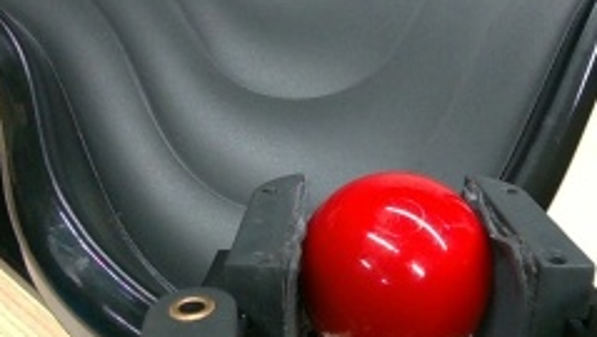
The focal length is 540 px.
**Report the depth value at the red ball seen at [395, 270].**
That's 7.8 cm.

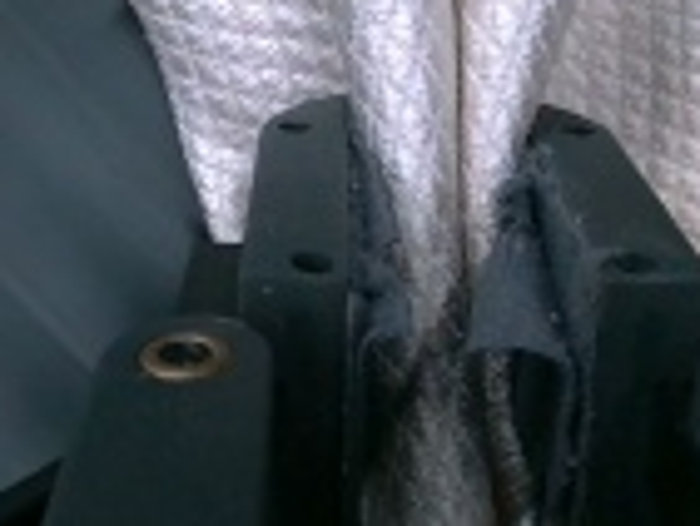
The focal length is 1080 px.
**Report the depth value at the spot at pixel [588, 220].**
That's 7.9 cm.

